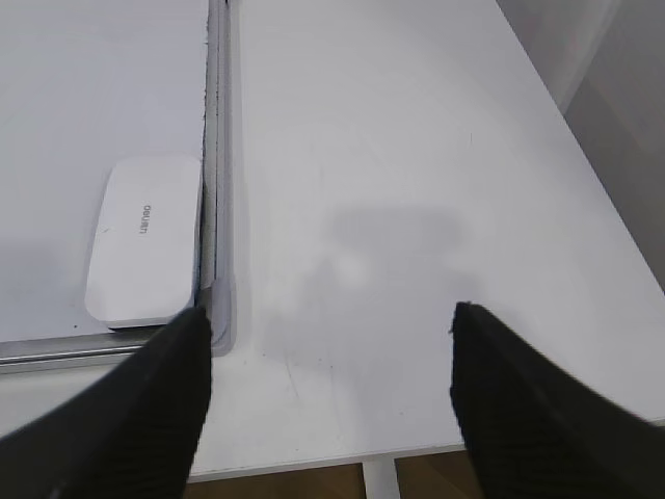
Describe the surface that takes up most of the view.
It is a smooth, plain white tabletop with faint reflections and shadows on it.
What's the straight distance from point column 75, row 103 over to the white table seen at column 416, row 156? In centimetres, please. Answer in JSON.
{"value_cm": 29.5}
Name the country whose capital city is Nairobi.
Nairobi is the capital city of Kenya.
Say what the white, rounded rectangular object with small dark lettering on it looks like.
It looks like a flat, closed plastic case or box with a brand name printed on its top.
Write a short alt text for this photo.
Robot gripper's view over a mostly bare surface
